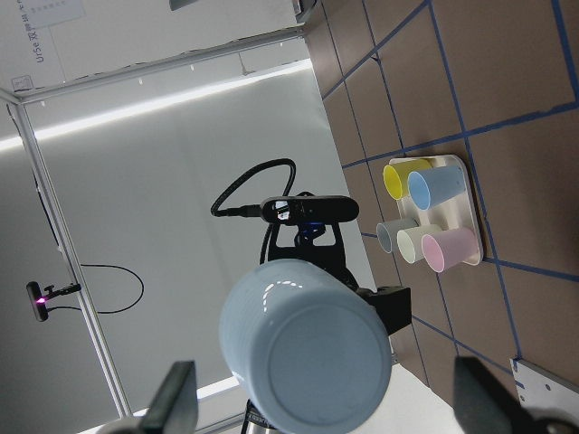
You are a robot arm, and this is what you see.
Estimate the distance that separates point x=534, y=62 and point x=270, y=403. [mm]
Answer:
568 millimeters
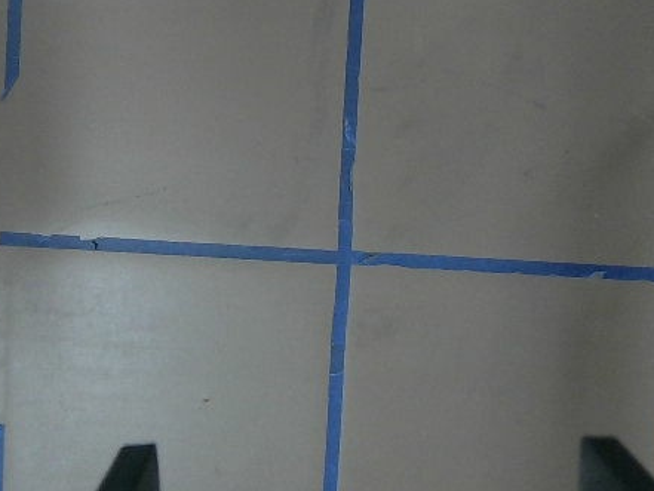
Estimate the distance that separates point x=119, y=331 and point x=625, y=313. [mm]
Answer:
362 millimeters
